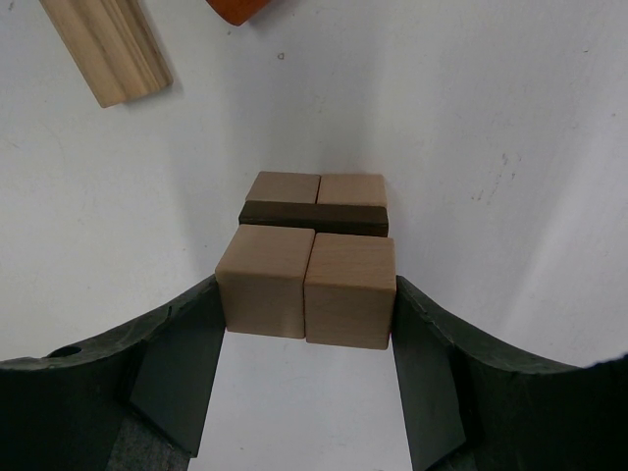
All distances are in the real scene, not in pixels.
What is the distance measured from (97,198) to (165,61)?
87 millimetres

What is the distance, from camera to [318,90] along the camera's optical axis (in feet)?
0.548

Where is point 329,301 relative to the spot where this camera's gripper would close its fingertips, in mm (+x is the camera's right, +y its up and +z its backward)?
(8, -4, 21)

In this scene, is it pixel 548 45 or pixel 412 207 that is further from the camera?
pixel 412 207

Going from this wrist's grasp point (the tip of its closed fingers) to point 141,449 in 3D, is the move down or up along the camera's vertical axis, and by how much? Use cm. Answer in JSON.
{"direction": "down", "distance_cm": 2.7}

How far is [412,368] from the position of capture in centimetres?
10.7

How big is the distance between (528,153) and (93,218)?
8.95 inches

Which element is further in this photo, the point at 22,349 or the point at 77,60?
the point at 22,349

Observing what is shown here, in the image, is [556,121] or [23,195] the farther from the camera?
[23,195]

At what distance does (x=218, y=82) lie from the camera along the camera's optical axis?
16.8 cm

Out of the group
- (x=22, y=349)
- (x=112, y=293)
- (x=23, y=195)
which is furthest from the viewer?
(x=22, y=349)

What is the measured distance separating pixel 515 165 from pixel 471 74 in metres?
0.049

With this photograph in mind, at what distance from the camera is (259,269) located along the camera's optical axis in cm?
12.8

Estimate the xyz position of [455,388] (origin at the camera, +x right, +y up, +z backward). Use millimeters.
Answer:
(25, -29, -72)

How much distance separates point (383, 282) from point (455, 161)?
0.085 m

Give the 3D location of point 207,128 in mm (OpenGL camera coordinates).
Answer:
(-54, 49, -180)

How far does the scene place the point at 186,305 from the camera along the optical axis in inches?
4.19

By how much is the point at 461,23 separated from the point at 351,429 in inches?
11.41

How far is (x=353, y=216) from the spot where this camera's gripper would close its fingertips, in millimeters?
31

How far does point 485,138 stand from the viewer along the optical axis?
0.174 m

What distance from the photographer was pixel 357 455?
0.331 meters

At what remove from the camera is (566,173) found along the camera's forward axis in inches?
7.06

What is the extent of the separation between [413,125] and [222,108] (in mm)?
87

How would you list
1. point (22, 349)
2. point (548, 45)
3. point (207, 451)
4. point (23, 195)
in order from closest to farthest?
point (548, 45) < point (23, 195) < point (22, 349) < point (207, 451)

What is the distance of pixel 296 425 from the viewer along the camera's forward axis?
1.021 ft

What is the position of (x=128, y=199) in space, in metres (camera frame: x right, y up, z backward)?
(-0.104, 0.018, -0.205)

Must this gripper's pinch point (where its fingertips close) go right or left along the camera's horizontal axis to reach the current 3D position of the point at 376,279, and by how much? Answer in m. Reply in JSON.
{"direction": "right", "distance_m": 0.023}
